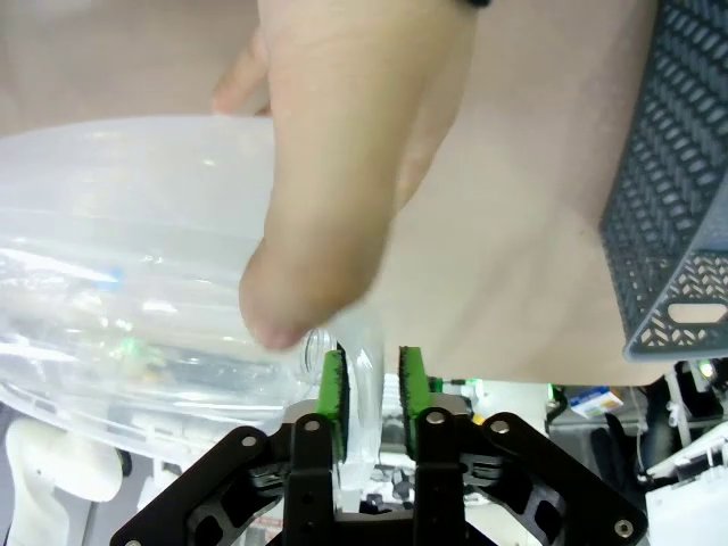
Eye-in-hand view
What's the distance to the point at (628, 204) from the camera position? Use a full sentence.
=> From where the picture was taken, the point at (628, 204) is about 27.9 centimetres away.
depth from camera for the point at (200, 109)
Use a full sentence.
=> The camera is separated from the point at (200, 109) by 27.3 centimetres.
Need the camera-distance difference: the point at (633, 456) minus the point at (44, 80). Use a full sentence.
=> The depth of the point at (633, 456) minus the depth of the point at (44, 80) comes out to 176.2 centimetres.
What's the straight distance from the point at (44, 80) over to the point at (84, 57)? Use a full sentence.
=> The point at (84, 57) lies at a distance from the point at (44, 80) of about 5.7 centimetres.
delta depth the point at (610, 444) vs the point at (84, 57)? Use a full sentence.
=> With the point at (84, 57) set to zero depth, the point at (610, 444) sits at 192.7 centimetres.
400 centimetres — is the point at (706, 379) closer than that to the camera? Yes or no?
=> yes
